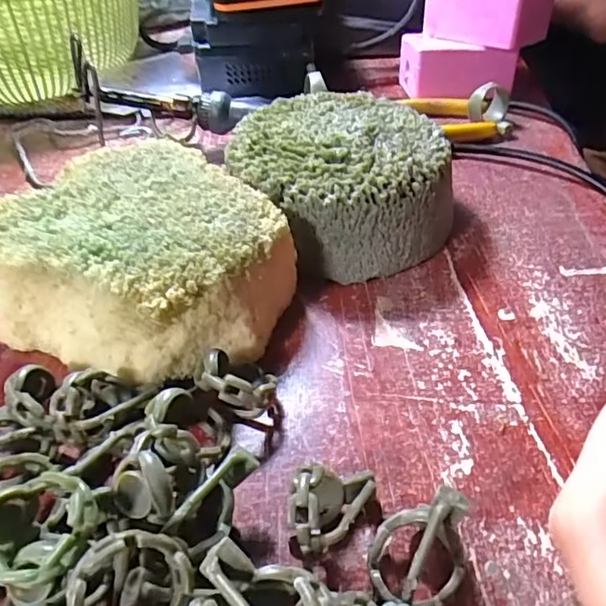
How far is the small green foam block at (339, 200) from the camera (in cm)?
24.7
